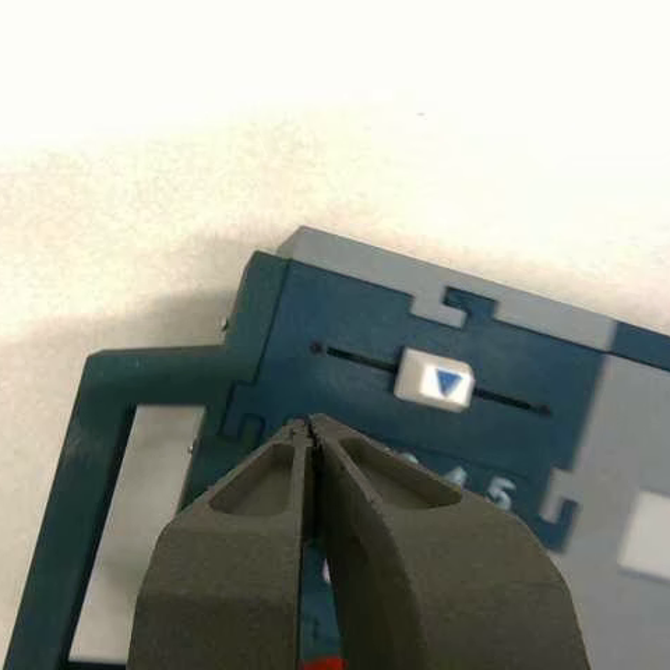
[request] Please, the length of the top slider? No need to be exact.
[reply] about 23 mm
[request] Find the depth of the top slider. No need to be exact.
[reply] about 173 mm
[request] Give me the width of the top slider, please. No need to be exact.
[reply] about 14 mm
